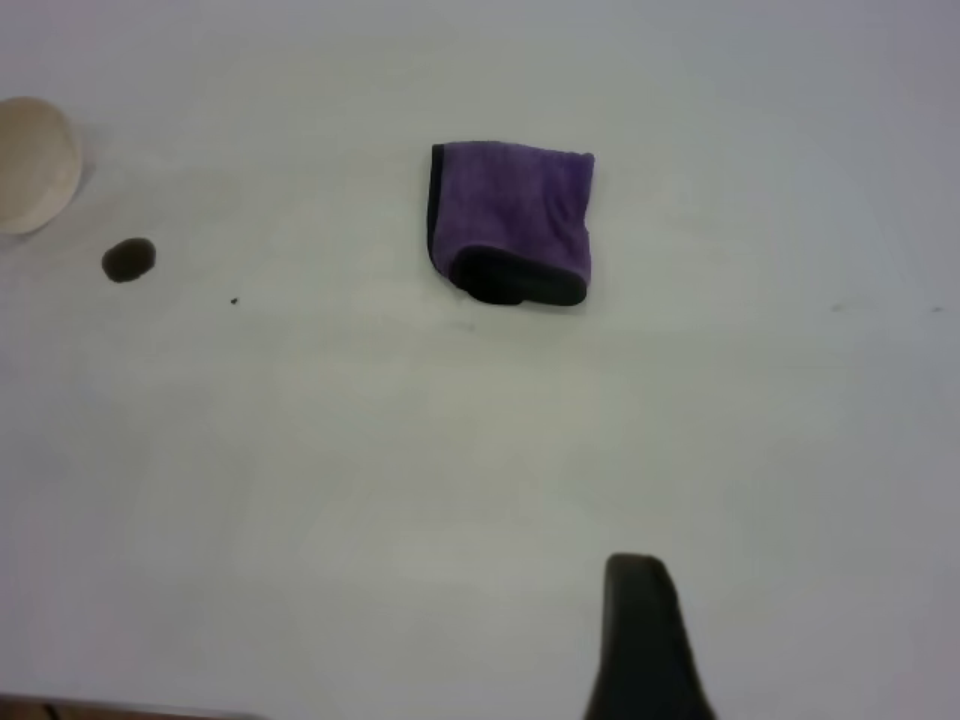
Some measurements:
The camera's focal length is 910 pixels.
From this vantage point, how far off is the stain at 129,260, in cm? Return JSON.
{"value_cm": 59.7}
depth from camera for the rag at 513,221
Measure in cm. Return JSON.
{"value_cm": 58.6}
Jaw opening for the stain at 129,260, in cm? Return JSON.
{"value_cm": 3.5}
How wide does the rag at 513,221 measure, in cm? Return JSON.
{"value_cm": 10.2}
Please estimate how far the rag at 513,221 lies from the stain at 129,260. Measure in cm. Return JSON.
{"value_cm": 25.1}
